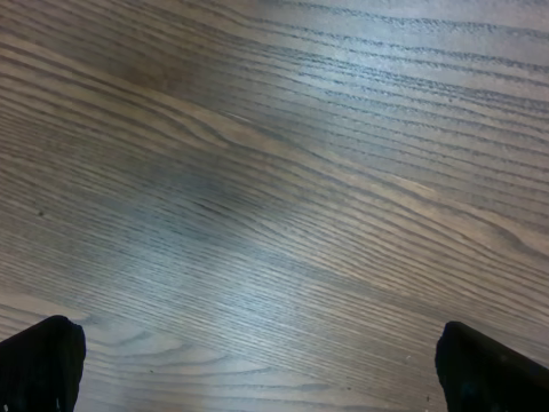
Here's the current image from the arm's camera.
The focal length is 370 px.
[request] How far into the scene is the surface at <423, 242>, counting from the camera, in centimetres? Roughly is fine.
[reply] 24
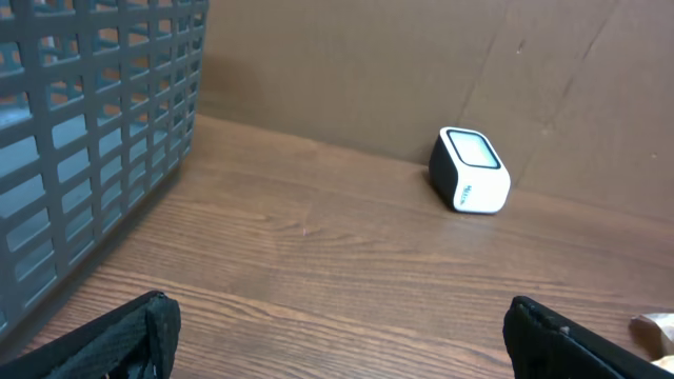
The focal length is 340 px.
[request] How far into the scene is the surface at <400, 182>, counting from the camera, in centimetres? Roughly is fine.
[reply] 55
